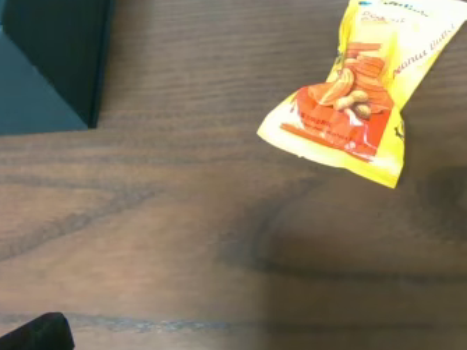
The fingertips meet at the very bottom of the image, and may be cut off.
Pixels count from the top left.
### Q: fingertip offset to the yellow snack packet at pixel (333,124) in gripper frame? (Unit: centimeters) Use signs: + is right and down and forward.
(2.1, -1.2, 11.7)

